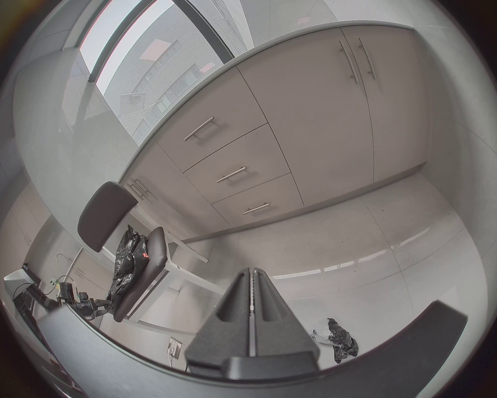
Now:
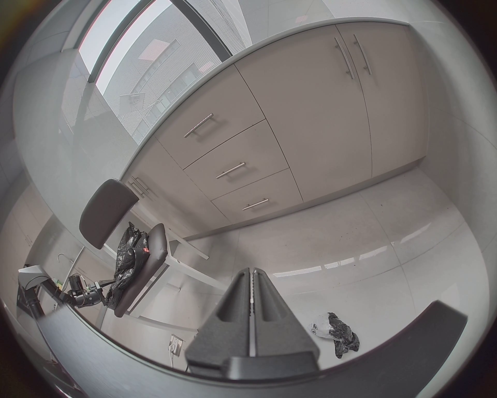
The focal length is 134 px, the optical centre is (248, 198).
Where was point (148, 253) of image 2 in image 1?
[148, 259]
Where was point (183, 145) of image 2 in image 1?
[183, 148]
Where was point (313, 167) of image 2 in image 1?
[314, 172]
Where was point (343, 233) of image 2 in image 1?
[344, 238]
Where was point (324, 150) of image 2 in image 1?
[326, 155]
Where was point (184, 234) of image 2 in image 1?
[183, 237]
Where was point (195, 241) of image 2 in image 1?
[194, 244]
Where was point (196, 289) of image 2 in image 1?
[196, 292]
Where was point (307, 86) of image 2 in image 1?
[311, 90]
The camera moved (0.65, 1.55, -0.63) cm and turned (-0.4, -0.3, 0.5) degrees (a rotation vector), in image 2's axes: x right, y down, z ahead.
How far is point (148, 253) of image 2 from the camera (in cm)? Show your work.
Same point in image 1: (148, 259)
Lens distortion: too large to triangulate
Depth: about 38.6 cm
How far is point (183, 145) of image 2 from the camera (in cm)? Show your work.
Same point in image 1: (183, 148)
Lens distortion: too large to triangulate
Depth: about 52.5 cm
